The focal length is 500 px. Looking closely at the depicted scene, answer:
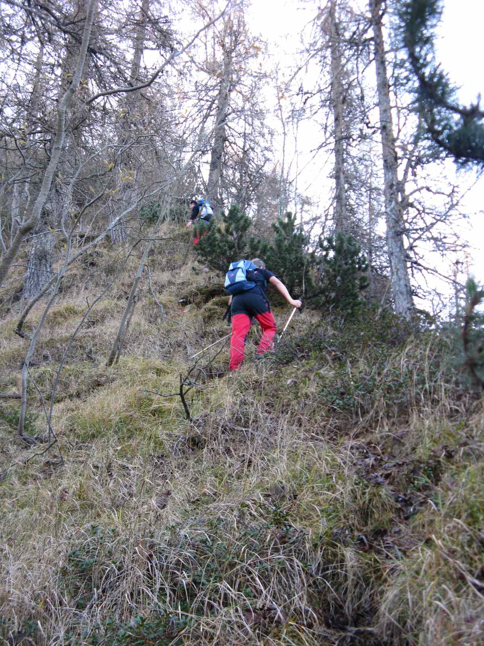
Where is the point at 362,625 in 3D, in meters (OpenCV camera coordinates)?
(0.64, 1.59, 2.64)

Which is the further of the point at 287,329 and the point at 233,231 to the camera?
the point at 233,231

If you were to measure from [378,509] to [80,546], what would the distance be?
2023 millimetres

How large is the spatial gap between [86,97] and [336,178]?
5.38 meters

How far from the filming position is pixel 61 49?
6.51 m

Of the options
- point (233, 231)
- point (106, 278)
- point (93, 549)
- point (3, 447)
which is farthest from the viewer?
point (106, 278)

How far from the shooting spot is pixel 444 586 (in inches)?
91.2

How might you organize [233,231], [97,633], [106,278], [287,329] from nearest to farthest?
[97,633] < [287,329] < [233,231] < [106,278]

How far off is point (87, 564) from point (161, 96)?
6.79m

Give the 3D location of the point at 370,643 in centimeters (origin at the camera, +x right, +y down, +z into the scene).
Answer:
(64, 159, 249)

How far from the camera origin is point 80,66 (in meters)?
4.15

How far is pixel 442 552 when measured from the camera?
2.46 meters

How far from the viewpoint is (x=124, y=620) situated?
116 inches

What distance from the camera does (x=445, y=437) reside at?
3297mm

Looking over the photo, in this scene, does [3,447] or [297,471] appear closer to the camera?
[297,471]

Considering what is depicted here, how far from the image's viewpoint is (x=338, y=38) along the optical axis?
708 cm

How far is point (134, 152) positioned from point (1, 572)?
4.65m

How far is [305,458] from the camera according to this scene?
3791mm

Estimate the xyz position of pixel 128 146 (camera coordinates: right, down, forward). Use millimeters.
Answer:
(-1180, -1823, 5195)

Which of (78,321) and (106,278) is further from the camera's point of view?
(106,278)

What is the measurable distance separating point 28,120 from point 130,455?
418cm

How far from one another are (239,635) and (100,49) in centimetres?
665

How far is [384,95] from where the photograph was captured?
7.07m
